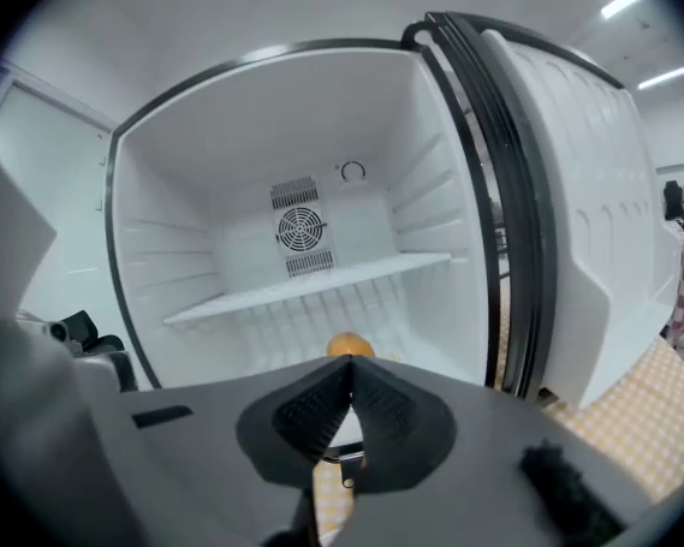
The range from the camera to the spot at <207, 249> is 29 cm.
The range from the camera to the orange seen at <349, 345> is 24 cm.
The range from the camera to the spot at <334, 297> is 35 cm.
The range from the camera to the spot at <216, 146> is 20 cm.
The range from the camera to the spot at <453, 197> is 15 cm.
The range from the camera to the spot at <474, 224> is 14 cm.
